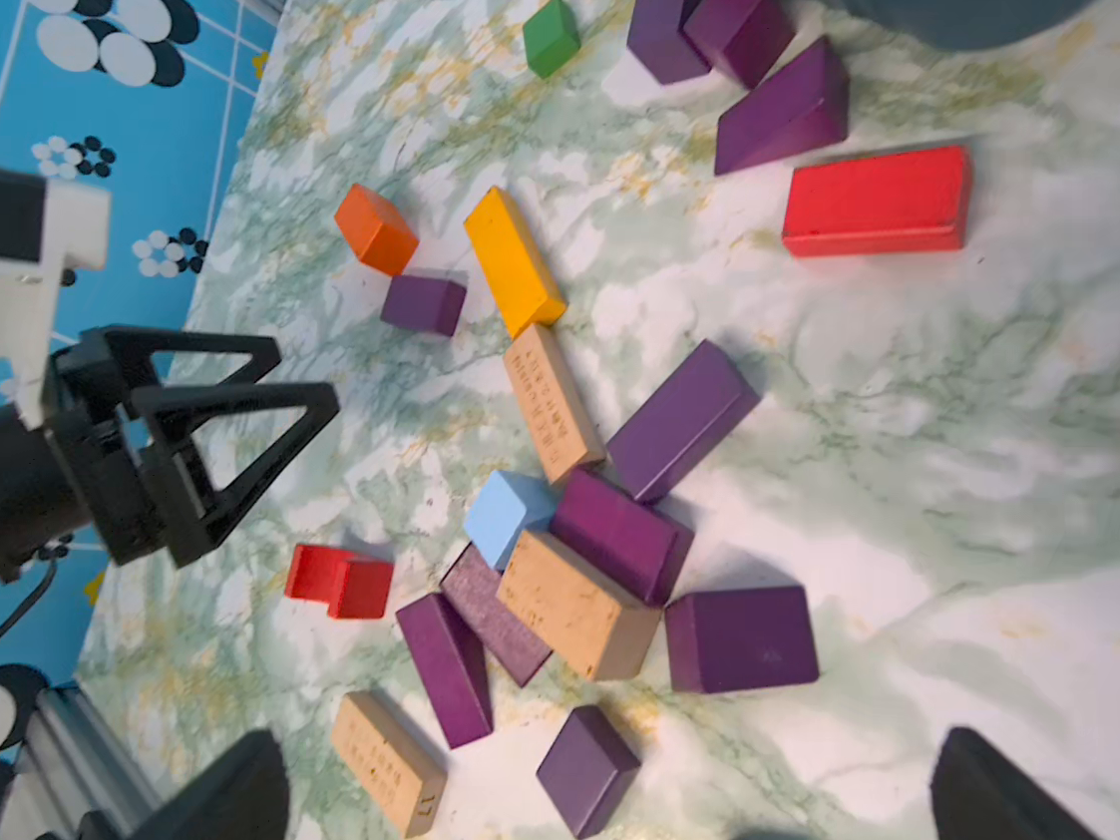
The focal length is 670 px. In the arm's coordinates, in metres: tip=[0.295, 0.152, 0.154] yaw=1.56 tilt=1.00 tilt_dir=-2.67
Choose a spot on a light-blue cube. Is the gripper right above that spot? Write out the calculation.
Light-blue cube: pixel (517, 505)
Going straight down, the gripper lands at: (870, 719)
Error right in the picture: about -0.124 m
Error up in the picture: about 0.072 m
Picture right, in the arm's axes = (cos(yaw), sin(yaw)) = (cos(1.56), sin(1.56)) = (0.011, 1.000)
Picture up, in the arm's axes = (-sin(yaw), cos(yaw)) = (-1.000, 0.011)
Move = error right * picture right + error up * picture up = -0.124 * (0.011, 1.000) + 0.072 * (-1.000, 0.011) = (-0.073, -0.123) m
Target = tip + move = (0.295, 0.152) + (-0.073, -0.123) = (0.222, 0.029) m
Length of the move = sqrt((-0.073)^2 + (-0.123)^2) = 0.143 m
Lined up (within 0.02 m)? 0.143 >= 0.02, so no
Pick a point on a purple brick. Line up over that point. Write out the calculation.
Purple brick: pixel (703, 401)
Going straight down, the gripper lands at: (870, 719)
Error right in the picture: about -0.042 m
Error up in the picture: about 0.102 m
Picture right, in the arm's axes = (cos(yaw), sin(yaw)) = (cos(1.56), sin(1.56)) = (0.011, 1.000)
Picture up, in the arm's axes = (-sin(yaw), cos(yaw)) = (-1.000, 0.011)
Move = error right * picture right + error up * picture up = -0.042 * (0.011, 1.000) + 0.102 * (-1.000, 0.011) = (-0.102, -0.041) m
Target = tip + move = (0.295, 0.152) + (-0.102, -0.041) = (0.193, 0.111) m
Length of the move = sqrt((-0.102)^2 + (-0.041)^2) = 0.110 m
Lined up before the move (within 0.02 m)? 0.110 >= 0.02, so no
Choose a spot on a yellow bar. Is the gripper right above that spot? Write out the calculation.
Yellow bar: pixel (524, 288)
Going straight down, the gripper lands at: (870, 719)
Error right in the picture: about -0.135 m
Error up in the picture: about 0.176 m
Picture right, in the arm's axes = (cos(yaw), sin(yaw)) = (cos(1.56), sin(1.56)) = (0.011, 1.000)
Picture up, in the arm's axes = (-sin(yaw), cos(yaw)) = (-1.000, 0.011)
Move = error right * picture right + error up * picture up = -0.135 * (0.011, 1.000) + 0.176 * (-1.000, 0.011) = (-0.177, -0.133) m
Target = tip + move = (0.295, 0.152) + (-0.177, -0.133) = (0.118, 0.019) m
Length of the move = sqrt((-0.177)^2 + (-0.133)^2) = 0.221 m
Lined up (within 0.02 m)? 0.221 >= 0.02, so no
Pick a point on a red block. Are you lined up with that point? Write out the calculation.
Red block: pixel (869, 206)
Going straight down, the gripper lands at: (870, 719)
Error right in the picture: about 0.025 m
Error up in the picture: about 0.153 m
Picture right, in the arm's axes = (cos(yaw), sin(yaw)) = (cos(1.56), sin(1.56)) = (0.011, 1.000)
Picture up, in the arm's axes = (-sin(yaw), cos(yaw)) = (-1.000, 0.011)
Move = error right * picture right + error up * picture up = 0.025 * (0.011, 1.000) + 0.153 * (-1.000, 0.011) = (-0.153, 0.027) m
Target = tip + move = (0.295, 0.152) + (-0.153, 0.027) = (0.142, 0.179) m
Length of the move = sqrt((-0.153)^2 + 0.027^2) = 0.155 m
Lined up (within 0.02 m)? 0.155 >= 0.02, so no
